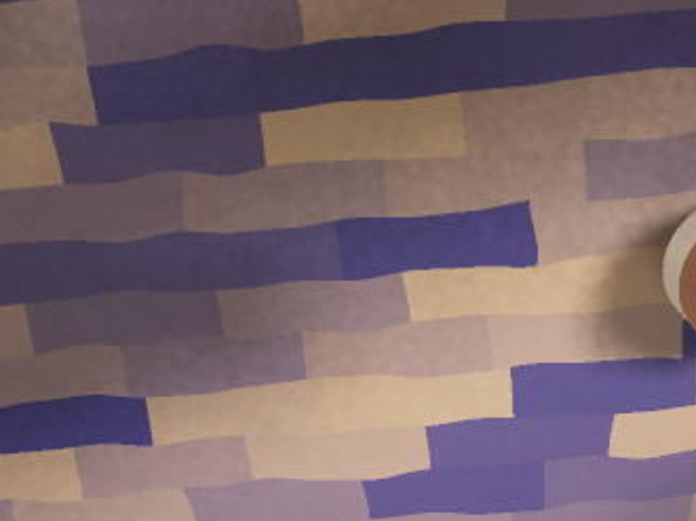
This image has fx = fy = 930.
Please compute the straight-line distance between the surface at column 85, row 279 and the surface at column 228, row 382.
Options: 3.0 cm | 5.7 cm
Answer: 5.7 cm
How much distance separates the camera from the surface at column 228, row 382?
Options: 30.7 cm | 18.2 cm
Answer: 30.7 cm
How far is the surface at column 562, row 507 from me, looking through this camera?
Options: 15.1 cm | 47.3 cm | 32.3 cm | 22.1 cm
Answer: 32.3 cm
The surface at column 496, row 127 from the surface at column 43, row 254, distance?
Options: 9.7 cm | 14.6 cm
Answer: 14.6 cm
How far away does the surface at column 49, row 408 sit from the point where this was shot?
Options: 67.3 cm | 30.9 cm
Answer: 30.9 cm
